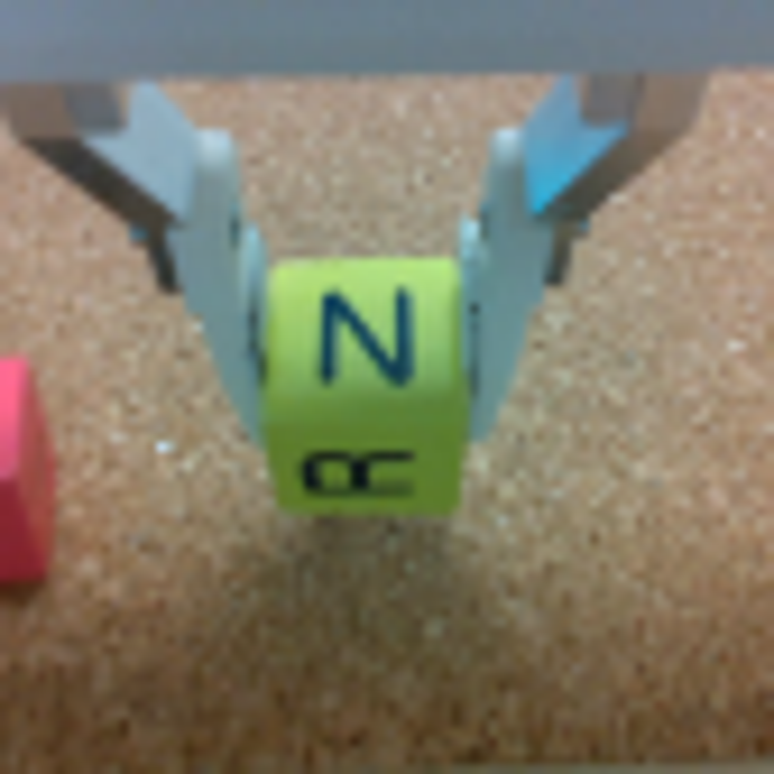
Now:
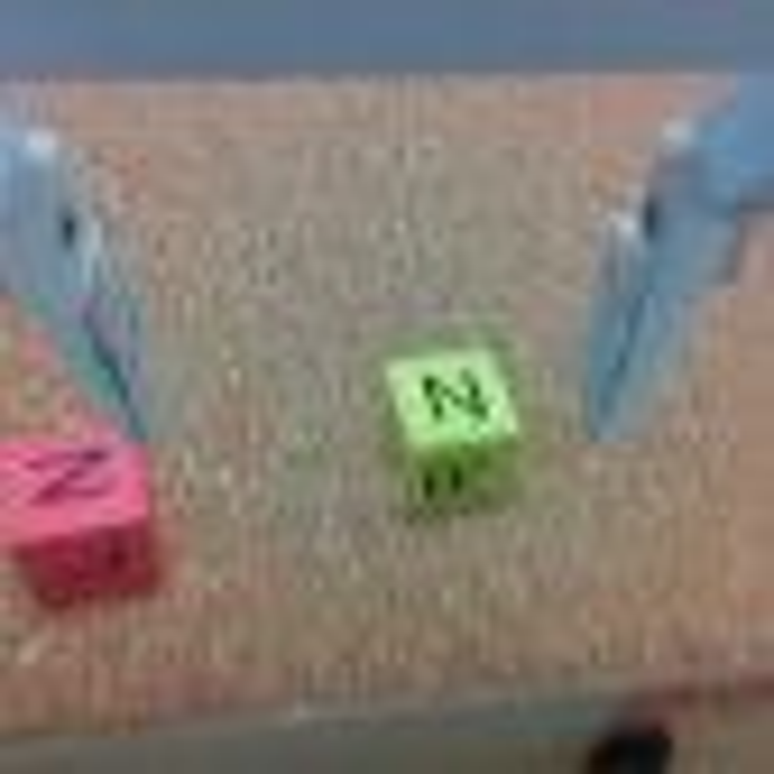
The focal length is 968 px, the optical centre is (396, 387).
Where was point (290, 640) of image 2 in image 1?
[204, 674]
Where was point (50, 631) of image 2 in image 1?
out of view
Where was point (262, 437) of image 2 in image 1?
[215, 405]
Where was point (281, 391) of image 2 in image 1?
hidden
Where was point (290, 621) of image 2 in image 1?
[209, 649]
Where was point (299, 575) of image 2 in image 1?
[232, 587]
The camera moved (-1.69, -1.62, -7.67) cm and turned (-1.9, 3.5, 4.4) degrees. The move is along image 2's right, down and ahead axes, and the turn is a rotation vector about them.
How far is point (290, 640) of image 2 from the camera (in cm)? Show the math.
Same point in image 1: (204, 674)
Lens distortion: small
Corrected for the turn = (204, 674) rotated by (1.9, -3.5, -4.4) degrees = (166, 659)
Shift in x = 166 − 290 = -124 px
Pixels from centre = 166 − 396 = -230 px
Depth = (focal length × move right − pixels from centre × move ahead) / shift = (968 × (-1.69) − (-230) × (-7.67)) / (-124) = (-1635.92 − 1764.1) / (-124) = -3400.02 / (-124) = 27.4 cm
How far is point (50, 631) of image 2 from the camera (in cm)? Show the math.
Same point in image 1: out of view, so can't triangulate
Depth ≈ 27.3 cm
